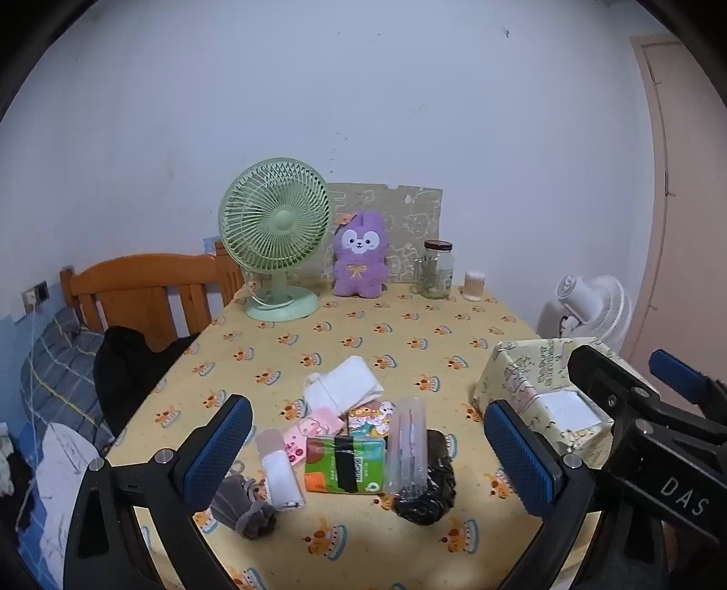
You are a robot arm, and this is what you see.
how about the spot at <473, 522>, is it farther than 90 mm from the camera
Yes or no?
Yes.

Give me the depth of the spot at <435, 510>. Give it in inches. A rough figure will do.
7 in.

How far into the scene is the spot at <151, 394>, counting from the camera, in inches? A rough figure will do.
13 in.

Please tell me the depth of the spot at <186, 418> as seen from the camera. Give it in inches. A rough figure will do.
12 in.

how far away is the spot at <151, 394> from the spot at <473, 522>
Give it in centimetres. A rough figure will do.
45 cm.

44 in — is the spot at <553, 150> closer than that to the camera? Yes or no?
Yes.

